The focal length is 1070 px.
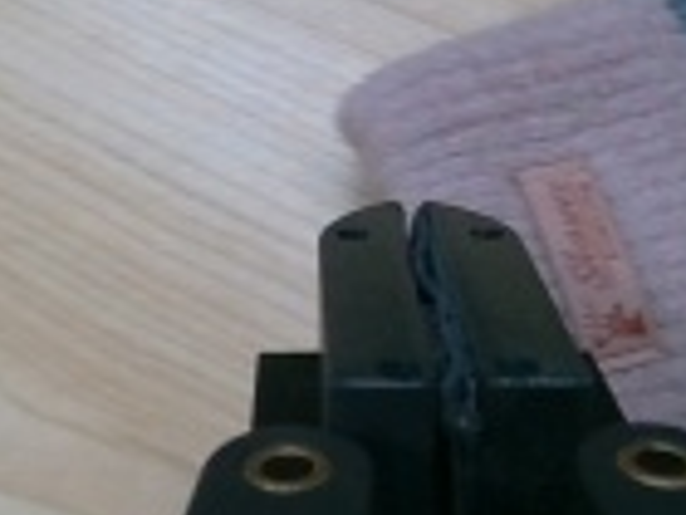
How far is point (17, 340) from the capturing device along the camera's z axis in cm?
17.1

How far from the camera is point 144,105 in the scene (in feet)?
0.605

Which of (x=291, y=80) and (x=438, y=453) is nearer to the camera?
(x=438, y=453)

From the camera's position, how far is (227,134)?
18.1 centimetres

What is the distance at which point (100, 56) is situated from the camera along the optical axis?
189 mm

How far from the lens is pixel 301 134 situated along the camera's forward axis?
0.179m

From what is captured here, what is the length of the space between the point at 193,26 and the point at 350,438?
0.127 meters

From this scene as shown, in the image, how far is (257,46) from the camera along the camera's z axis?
0.186 m

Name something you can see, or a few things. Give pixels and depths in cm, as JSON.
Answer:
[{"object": "pink cuff", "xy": [619, 257], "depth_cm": 14.7}]

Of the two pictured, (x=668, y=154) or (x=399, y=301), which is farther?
(x=668, y=154)

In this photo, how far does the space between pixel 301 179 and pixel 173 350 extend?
35 millimetres

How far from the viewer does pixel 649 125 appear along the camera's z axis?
0.524ft

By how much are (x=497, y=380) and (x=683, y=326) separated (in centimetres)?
7.7

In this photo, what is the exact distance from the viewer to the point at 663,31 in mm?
165

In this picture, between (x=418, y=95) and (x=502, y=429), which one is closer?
(x=502, y=429)

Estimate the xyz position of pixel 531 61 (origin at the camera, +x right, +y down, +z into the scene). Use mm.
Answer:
(29, -30, 164)

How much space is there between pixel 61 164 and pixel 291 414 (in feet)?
0.362

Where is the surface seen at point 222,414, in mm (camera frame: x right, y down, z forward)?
(-19, 24, 164)
